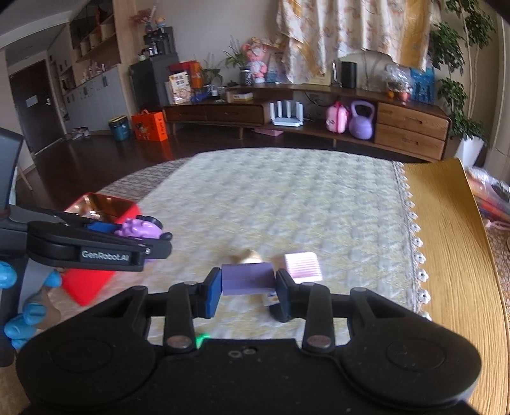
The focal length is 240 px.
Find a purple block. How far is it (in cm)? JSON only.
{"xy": [239, 278], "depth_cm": 13.2}
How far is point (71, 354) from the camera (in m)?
0.040
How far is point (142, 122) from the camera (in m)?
2.240
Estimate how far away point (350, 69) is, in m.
1.368
